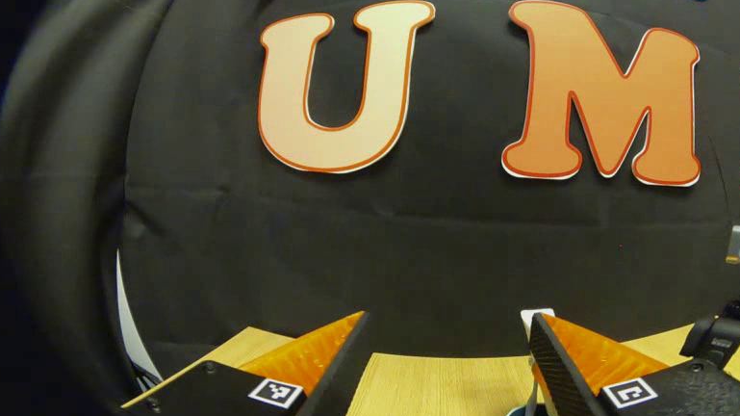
<question>how far away is the spot at pixel <562, 317> from the spot at pixel <348, 355>
I need it in meters. Reply in plain English.</question>
<answer>It's about 0.477 m.</answer>
<question>How far is the spot at pixel <562, 317> from me, looking through this camera? I need it in meters. Reply in plain English.</question>
<answer>About 0.423 m from the camera.</answer>
<question>The spot at pixel <278, 371> is how far from the spot at pixel <676, 199>? I need it in meters. Reply in plain English.</question>
<answer>I get 0.604 m.</answer>
<question>What is the distance between the spot at pixel <502, 265> and the spot at pixel <382, 266>, measured point to point? I need it in meters. Reply in plain English.</question>
<answer>I'd say 0.183 m.</answer>
<question>Distance from camera: which is greater, the spot at pixel <348, 355> or the spot at pixel <502, 265>? Reply in plain English.</question>
<answer>I'd go with the spot at pixel <502, 265>.</answer>
<question>Tell me how far into the scene the spot at pixel <278, 371> sits, measured from the camera. I need it in meters. Reply in plain English.</question>
<answer>0.094 m from the camera.</answer>
